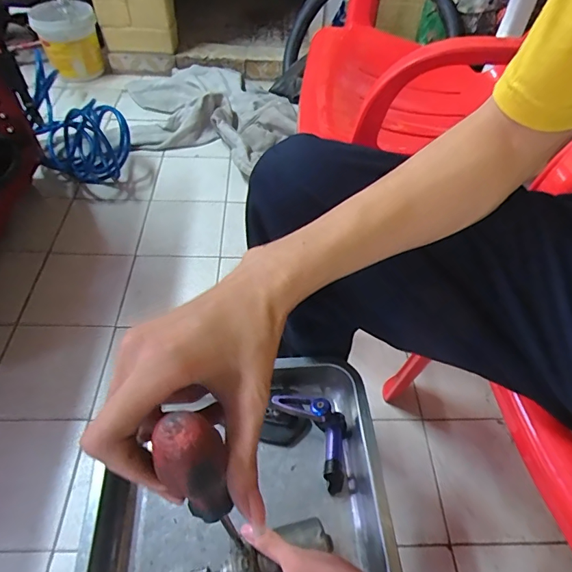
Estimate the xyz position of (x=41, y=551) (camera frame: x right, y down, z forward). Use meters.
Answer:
(-0.366, 0.397, 0.642)

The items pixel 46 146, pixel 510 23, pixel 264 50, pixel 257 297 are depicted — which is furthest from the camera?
pixel 264 50

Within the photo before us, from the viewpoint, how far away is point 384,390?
82.3cm

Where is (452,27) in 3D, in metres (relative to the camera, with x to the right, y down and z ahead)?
(0.496, -0.771, 1.278)

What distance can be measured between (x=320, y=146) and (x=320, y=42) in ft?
1.94

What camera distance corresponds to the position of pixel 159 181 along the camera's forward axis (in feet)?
3.98

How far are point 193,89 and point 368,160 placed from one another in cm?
127.7

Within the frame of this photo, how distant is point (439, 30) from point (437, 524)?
1384mm

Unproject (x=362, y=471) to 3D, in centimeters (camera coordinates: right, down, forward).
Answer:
(8.7, 21.0, 48.6)

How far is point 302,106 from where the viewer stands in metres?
0.76

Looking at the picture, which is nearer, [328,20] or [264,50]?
[328,20]

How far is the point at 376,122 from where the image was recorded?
55.3 centimetres

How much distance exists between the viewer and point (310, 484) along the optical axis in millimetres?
473

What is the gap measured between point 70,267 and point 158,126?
2.078 ft

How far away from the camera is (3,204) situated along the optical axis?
103.6 centimetres

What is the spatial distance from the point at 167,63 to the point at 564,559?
186.3 centimetres

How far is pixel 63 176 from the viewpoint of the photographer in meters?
1.23

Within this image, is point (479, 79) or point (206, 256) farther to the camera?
point (206, 256)

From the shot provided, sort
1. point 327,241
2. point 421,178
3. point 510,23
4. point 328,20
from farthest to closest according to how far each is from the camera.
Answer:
point 328,20
point 510,23
point 421,178
point 327,241

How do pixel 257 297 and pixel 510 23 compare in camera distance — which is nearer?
pixel 257 297

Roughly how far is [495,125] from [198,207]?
0.94 metres

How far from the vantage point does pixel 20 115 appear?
1.11m

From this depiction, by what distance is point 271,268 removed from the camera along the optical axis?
26.7 cm
